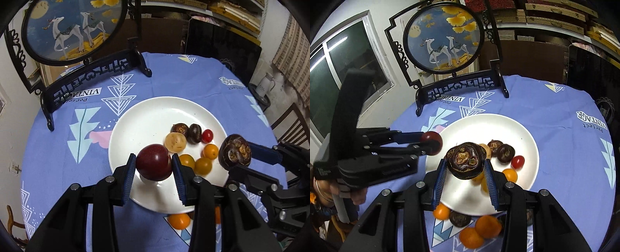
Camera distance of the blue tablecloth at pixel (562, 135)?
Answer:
24 cm
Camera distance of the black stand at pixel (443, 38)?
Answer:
33 cm
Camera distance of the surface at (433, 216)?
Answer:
20 cm
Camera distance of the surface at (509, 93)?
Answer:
43 cm
